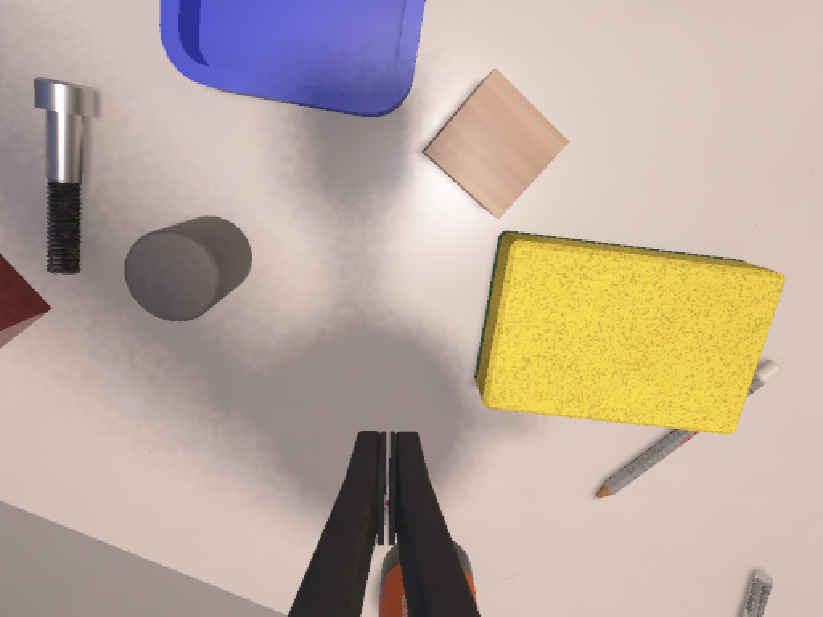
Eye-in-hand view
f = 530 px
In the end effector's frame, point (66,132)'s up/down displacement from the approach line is 9.9 centimetres up.
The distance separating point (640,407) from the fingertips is 11.1 centimetres.
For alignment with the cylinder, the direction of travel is left.
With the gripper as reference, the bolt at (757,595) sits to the right.
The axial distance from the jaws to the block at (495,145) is 4.0 centimetres.
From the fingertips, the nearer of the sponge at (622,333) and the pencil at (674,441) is the sponge.
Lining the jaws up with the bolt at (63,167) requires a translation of 12.1 centimetres left and 8.6 centimetres up.
